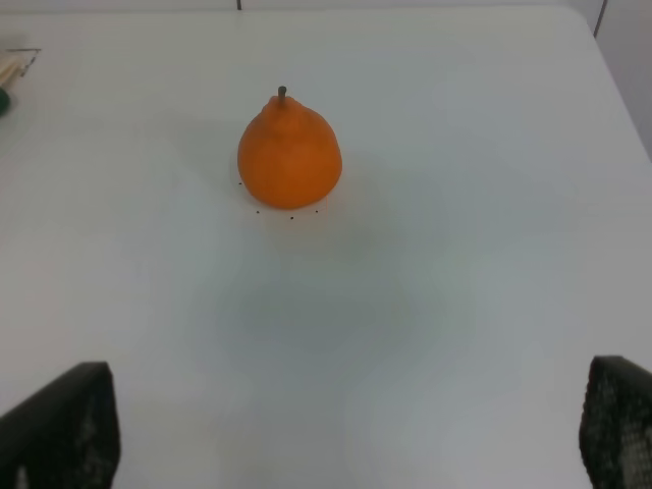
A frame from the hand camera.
What depth does the camera see the orange at pixel (288,154) at? The camera is 17.7 inches from the orange at pixel (288,154).
I want the depth gap: how far behind pixel (362,451) is pixel (483,241)? Depth difference is 4.3 inches.
Give the 3D distance separating the orange at pixel (288,154) and pixel (483,241). Looks like 6.3 inches.
